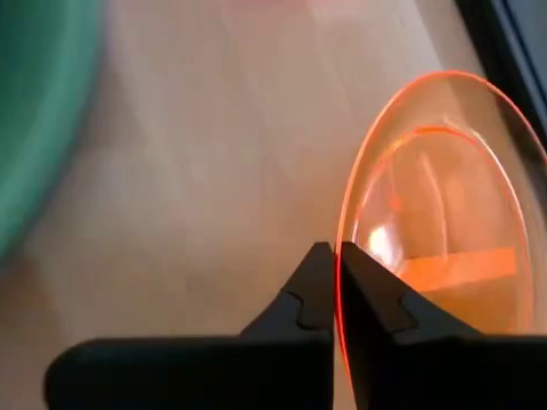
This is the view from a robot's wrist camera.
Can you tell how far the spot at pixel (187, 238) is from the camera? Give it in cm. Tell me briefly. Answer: About 13.9cm from the camera.
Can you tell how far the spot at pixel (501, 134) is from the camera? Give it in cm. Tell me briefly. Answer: About 19.4cm from the camera.
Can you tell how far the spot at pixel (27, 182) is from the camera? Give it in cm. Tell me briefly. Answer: About 11.6cm from the camera.
